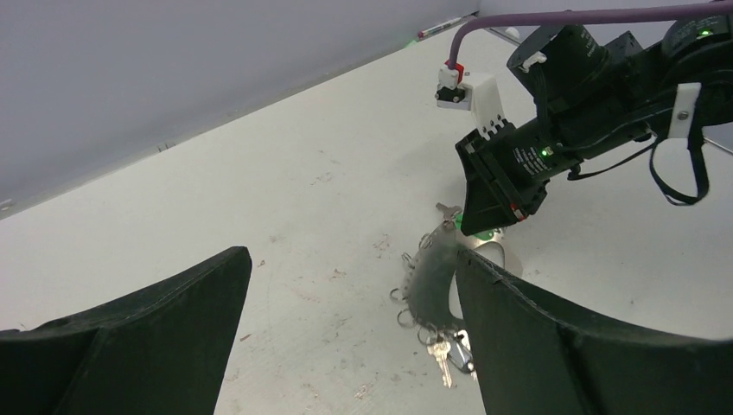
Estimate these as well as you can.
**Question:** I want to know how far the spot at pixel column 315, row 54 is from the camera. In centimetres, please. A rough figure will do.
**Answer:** Its depth is about 72 cm.

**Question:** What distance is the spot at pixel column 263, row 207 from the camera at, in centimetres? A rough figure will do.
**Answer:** It's 52 cm away.

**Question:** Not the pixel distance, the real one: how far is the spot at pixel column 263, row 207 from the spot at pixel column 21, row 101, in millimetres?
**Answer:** Estimated: 344 mm.

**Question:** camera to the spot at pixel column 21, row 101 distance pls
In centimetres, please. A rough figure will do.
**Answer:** Its depth is about 49 cm.

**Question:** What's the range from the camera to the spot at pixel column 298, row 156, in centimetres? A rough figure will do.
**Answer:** About 58 cm from the camera.

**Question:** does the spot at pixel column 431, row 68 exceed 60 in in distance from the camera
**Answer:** No

